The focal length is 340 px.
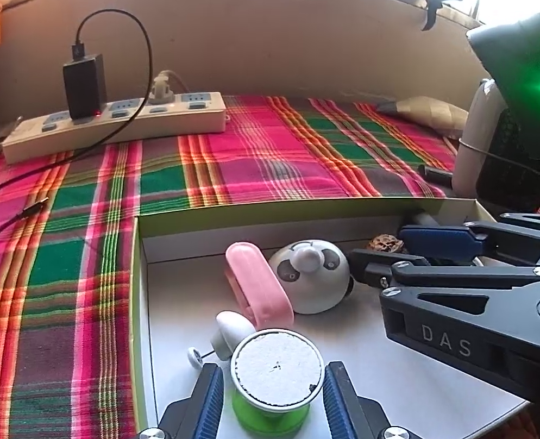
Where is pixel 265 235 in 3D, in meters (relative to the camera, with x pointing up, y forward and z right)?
(-0.009, 0.196, -0.002)

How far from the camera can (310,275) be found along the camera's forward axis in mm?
167

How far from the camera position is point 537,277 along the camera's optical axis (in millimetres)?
81

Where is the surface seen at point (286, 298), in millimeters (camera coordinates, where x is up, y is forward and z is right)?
(-36, 150, 7)

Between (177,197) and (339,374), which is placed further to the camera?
(177,197)

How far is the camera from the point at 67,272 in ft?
0.578

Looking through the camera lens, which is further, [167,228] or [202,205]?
[202,205]

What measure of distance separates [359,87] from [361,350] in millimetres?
480

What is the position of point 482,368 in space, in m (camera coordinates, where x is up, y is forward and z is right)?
(-0.038, 0.072, 0.059)

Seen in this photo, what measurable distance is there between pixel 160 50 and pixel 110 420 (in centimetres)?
47.3

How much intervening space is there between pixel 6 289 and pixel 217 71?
41.3cm

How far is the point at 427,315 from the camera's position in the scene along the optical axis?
89 mm

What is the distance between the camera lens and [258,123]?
38.4 centimetres

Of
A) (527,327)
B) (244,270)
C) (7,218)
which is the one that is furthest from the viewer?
(7,218)

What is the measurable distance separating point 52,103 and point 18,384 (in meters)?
0.454

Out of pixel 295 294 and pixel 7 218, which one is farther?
pixel 7 218

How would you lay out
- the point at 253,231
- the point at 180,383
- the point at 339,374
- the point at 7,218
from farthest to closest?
the point at 7,218 > the point at 253,231 > the point at 180,383 > the point at 339,374

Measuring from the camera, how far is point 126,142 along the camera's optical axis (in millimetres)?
324

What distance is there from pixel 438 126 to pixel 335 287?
1.312 feet

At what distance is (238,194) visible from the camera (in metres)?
0.252

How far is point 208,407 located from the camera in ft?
0.280

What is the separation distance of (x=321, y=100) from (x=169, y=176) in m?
0.308

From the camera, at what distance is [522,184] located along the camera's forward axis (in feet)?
0.850
